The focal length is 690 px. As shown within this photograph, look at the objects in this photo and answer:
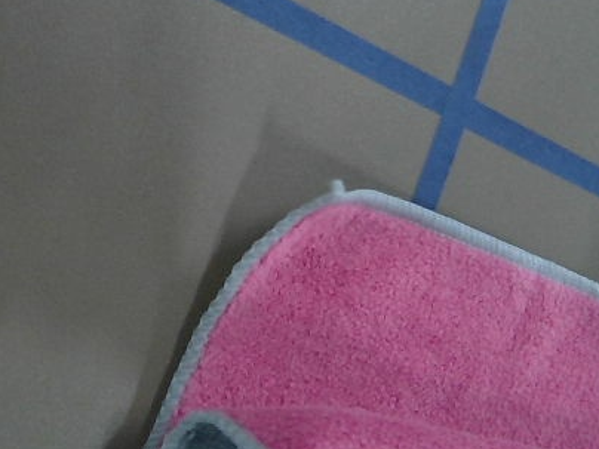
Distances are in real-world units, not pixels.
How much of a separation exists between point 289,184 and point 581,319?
128 millimetres

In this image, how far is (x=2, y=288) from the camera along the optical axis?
0.174m

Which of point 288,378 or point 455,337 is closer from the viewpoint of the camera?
point 288,378

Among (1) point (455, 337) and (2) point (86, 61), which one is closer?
(2) point (86, 61)

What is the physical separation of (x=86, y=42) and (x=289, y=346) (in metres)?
0.105

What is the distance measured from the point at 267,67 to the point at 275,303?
69 millimetres

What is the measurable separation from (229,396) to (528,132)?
0.135 m

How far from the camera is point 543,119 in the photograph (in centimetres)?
24.4

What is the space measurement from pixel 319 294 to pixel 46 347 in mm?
80

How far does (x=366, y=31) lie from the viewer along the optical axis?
209 mm

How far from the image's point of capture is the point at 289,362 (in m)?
0.210

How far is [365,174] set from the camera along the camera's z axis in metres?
0.216

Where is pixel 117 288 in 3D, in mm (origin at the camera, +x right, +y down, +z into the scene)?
(-50, 17, 187)

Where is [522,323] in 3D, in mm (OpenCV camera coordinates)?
(78, 34, 249)

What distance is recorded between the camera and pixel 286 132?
0.664 feet

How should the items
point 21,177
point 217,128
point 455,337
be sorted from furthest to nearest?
point 455,337 → point 217,128 → point 21,177

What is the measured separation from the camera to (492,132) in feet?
0.772

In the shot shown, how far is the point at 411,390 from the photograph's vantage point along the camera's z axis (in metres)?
0.232

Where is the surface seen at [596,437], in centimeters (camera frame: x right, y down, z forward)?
(11.1, 7.9, 27.1)

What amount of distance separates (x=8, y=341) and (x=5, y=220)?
32 mm

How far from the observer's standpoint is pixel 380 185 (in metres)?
0.219

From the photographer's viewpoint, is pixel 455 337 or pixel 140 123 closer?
pixel 140 123

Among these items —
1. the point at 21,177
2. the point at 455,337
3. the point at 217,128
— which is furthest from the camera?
the point at 455,337
